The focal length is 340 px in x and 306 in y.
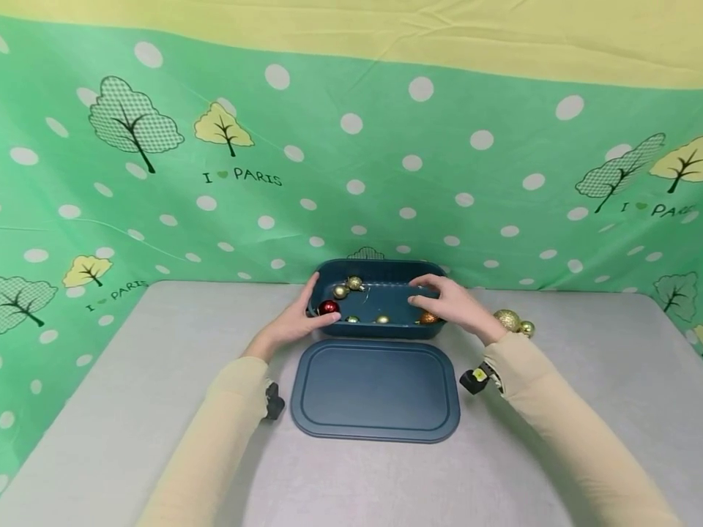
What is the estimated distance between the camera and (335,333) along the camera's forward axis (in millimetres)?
588

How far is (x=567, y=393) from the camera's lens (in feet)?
1.14

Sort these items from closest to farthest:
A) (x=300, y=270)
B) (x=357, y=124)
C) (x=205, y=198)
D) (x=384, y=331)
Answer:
(x=357, y=124)
(x=205, y=198)
(x=384, y=331)
(x=300, y=270)

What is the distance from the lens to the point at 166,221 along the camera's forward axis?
1.847ft

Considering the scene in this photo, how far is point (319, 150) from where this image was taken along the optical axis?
45.0 cm

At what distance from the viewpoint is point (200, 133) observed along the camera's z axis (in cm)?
46.3

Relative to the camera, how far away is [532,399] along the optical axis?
14.61 inches

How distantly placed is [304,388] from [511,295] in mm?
436

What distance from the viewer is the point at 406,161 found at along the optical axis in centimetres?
44.7

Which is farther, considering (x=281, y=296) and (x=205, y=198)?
(x=281, y=296)

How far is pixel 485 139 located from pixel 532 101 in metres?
0.06

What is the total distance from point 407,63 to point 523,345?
361 millimetres

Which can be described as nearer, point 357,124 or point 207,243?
point 357,124

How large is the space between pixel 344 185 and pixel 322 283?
248 millimetres

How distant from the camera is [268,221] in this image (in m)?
0.57

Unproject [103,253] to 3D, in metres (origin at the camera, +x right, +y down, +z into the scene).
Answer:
(-0.444, -0.021, 0.628)

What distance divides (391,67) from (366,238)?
303 millimetres

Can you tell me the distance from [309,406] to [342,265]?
0.30 m

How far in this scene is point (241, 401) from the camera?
403 millimetres

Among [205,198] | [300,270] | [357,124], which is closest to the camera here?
[357,124]

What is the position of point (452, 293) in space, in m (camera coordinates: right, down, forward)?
(0.140, 0.046, 0.467)

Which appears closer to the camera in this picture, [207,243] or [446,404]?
[446,404]

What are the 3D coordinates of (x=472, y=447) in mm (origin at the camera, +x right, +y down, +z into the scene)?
(163, 275, 454)
